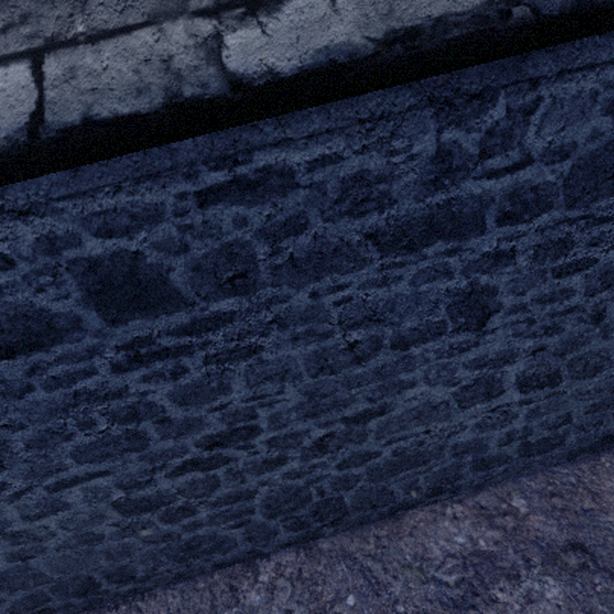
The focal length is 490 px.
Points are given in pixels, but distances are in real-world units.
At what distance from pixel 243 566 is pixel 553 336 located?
8.16ft

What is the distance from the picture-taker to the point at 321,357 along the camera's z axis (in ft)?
8.54

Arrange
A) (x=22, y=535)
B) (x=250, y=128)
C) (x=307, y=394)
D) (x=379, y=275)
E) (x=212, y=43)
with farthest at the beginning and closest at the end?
(x=22, y=535) → (x=307, y=394) → (x=379, y=275) → (x=250, y=128) → (x=212, y=43)

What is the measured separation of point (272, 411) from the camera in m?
2.77

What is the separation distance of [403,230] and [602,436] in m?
2.19

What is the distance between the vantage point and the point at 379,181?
82.6 inches

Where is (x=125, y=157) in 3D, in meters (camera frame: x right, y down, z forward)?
(-0.72, -0.62, 2.04)

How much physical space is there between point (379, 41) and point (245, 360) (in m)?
1.63

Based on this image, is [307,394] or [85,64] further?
[307,394]

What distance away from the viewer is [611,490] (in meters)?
3.01

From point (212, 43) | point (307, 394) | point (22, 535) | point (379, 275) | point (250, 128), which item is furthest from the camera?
point (22, 535)

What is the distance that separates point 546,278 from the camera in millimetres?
2431

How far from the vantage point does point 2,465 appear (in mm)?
2823

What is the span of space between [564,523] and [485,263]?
1806 millimetres

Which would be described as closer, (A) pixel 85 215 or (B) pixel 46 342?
(A) pixel 85 215

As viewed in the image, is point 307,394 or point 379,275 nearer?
point 379,275

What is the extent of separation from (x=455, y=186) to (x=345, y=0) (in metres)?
0.90

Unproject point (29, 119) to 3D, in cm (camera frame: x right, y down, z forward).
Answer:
(-94, -65, 176)

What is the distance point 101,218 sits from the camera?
6.97 feet

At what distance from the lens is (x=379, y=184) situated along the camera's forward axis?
2105mm

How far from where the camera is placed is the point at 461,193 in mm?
2147

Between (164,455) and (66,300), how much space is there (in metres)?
1.05

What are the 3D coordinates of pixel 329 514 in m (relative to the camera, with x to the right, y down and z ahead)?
(0.17, 1.33, 3.29)
